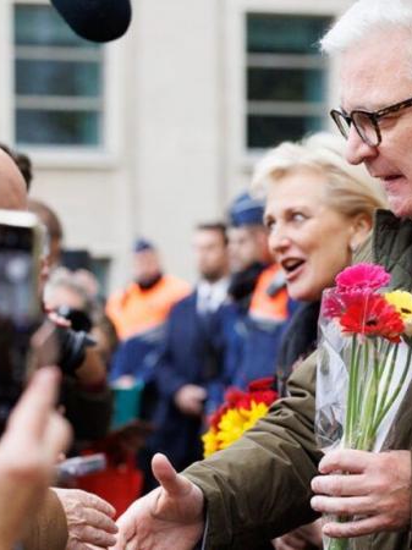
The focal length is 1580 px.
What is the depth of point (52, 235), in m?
6.60
